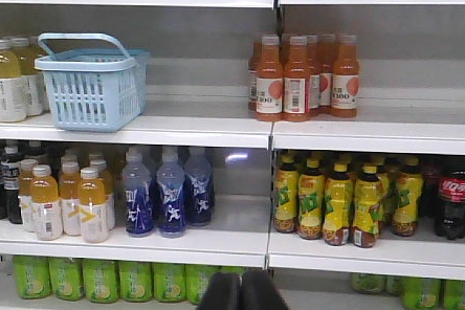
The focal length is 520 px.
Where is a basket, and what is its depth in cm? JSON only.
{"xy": [96, 86], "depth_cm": 110.2}
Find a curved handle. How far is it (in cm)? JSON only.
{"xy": [43, 37], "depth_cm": 108.9}
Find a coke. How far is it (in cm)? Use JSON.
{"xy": [455, 191], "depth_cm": 109.7}
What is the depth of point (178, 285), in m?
1.289
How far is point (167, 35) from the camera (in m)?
1.441
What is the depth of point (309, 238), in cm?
113.9
